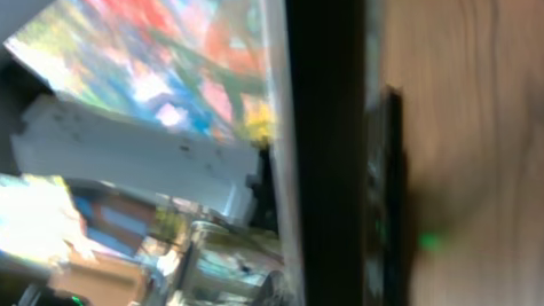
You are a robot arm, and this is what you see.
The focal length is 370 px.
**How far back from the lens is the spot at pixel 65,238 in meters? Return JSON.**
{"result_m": 3.056}

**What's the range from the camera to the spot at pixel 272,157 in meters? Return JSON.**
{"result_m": 0.363}

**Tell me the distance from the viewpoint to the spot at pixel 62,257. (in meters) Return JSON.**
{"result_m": 3.413}

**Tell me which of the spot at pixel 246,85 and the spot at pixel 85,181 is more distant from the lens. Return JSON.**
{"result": "spot at pixel 246,85"}

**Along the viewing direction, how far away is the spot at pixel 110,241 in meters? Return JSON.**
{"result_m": 2.204}

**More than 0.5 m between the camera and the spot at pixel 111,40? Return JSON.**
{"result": true}

